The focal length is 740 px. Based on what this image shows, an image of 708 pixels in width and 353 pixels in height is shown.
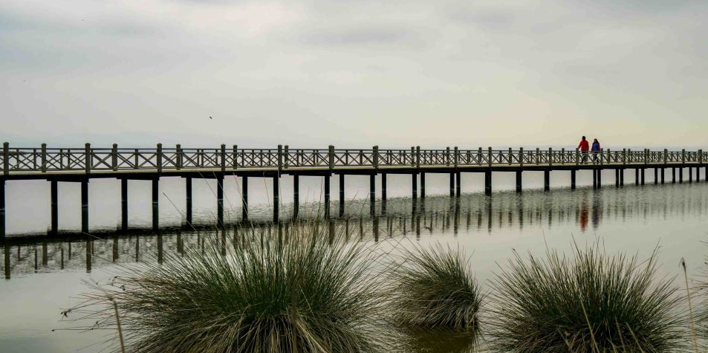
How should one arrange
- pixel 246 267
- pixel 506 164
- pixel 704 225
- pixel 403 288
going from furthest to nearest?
pixel 506 164 → pixel 704 225 → pixel 403 288 → pixel 246 267

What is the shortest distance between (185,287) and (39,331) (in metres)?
4.19

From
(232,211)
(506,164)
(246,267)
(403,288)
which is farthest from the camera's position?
(506,164)

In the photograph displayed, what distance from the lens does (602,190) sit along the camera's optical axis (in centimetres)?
4571

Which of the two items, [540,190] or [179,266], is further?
[540,190]

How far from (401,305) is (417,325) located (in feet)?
1.08

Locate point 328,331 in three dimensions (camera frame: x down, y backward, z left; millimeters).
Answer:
(1441, -6866, 236)

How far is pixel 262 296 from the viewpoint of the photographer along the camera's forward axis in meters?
6.69

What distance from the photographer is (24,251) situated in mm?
19729

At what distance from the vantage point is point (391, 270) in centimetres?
956

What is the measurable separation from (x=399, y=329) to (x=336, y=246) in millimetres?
2402

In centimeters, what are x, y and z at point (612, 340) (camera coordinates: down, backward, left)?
(156, -700, -245)

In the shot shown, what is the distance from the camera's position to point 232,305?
6723mm

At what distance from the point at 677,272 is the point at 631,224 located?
37.9 feet

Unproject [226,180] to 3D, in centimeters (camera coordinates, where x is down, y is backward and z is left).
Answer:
(30, -5834, 1006)

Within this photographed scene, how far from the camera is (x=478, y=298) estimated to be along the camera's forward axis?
1093 cm

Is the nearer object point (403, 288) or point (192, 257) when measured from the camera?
point (192, 257)

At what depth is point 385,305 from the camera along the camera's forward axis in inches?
307

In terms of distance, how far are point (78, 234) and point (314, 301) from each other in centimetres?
1898

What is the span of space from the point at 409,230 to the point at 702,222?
10.7 metres

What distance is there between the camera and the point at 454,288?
969 cm

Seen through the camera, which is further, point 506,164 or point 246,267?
point 506,164

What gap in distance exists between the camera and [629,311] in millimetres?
7047
